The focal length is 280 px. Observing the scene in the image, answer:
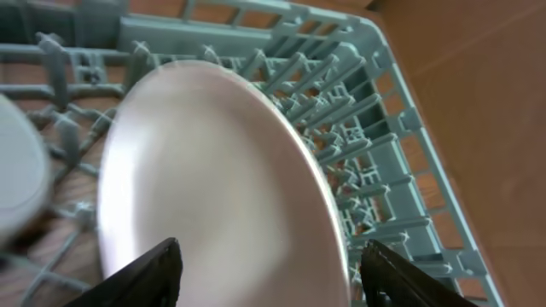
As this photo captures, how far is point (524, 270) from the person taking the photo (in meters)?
0.485

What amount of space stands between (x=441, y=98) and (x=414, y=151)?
0.236 m

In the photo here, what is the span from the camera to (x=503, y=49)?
443 millimetres

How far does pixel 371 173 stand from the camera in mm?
383

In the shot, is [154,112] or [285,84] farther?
[285,84]

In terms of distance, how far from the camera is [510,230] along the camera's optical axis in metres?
0.488

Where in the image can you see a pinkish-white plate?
[213, 188]

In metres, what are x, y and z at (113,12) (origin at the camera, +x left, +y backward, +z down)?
(0.130, -0.226, -0.115)

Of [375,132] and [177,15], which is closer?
[177,15]

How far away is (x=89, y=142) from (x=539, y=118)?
23.90 inches

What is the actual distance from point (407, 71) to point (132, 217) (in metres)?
0.581

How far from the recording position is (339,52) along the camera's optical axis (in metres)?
0.403

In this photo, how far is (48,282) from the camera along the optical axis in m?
0.192

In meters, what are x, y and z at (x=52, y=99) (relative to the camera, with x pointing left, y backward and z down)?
(0.175, -0.219, -0.042)

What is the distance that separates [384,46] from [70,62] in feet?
1.198

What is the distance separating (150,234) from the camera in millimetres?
170

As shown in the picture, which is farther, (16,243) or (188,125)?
(16,243)

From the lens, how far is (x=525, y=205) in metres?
0.464

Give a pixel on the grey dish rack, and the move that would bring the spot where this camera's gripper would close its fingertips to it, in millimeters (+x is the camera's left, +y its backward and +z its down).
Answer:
(401,170), offset (-174, -272, -10)
